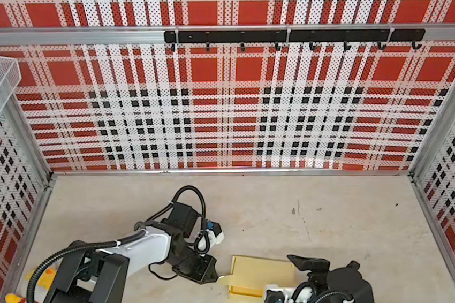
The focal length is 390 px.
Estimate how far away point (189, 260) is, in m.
0.86
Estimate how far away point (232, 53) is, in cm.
97.4
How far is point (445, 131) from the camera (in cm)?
110.7
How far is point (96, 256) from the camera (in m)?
0.59
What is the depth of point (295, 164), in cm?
128.2
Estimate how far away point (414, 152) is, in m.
1.21
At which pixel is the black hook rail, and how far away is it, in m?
(173, 39), 0.898 m
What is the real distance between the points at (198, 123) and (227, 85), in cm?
15.5
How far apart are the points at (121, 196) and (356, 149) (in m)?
0.75
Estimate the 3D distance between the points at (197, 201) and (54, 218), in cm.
47.4
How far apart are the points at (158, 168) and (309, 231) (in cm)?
53.1
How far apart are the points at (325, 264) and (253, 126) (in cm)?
54.2
